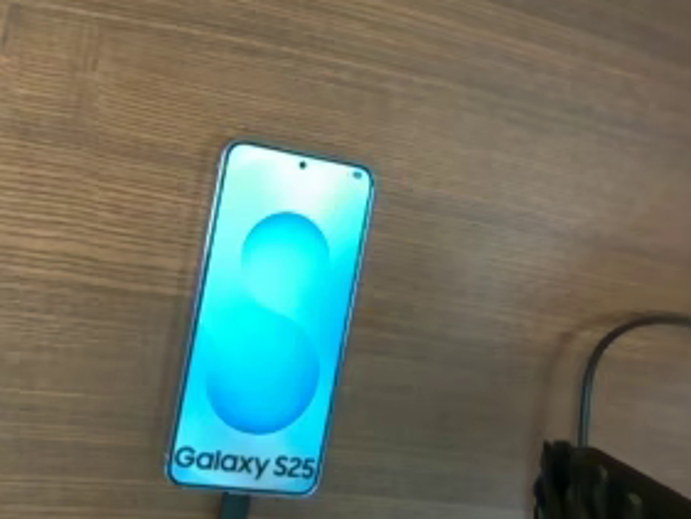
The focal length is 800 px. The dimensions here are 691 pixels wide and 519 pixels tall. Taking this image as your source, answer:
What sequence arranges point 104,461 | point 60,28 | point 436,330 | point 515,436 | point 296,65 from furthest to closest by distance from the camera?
point 515,436 > point 436,330 > point 296,65 > point 104,461 > point 60,28

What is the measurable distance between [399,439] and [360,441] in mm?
21

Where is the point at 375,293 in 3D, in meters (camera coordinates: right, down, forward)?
(0.012, 0.015, 0.375)

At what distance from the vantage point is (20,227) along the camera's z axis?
0.974 ft

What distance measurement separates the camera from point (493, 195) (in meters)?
0.400

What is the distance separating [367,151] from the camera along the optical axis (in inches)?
14.40

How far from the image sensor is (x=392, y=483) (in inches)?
15.37

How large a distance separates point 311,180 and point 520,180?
11.5 centimetres

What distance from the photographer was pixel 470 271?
0.398 m

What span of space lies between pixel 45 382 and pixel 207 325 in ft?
0.230

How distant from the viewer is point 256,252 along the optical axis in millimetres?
337

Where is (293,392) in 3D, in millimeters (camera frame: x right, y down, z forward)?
(-23, 57, 352)

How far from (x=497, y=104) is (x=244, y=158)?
0.134 metres

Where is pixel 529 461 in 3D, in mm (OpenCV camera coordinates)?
(88, 98, 427)

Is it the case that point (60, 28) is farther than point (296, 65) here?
No

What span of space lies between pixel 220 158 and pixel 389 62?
0.092 metres

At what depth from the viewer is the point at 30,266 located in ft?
0.986

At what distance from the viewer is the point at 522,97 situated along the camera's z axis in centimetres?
40.2

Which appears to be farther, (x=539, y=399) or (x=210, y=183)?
(x=539, y=399)

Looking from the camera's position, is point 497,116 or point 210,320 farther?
point 497,116

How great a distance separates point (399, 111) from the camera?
37.1cm

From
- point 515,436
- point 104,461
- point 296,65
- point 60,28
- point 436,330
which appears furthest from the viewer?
point 515,436

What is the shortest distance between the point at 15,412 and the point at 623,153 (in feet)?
1.048
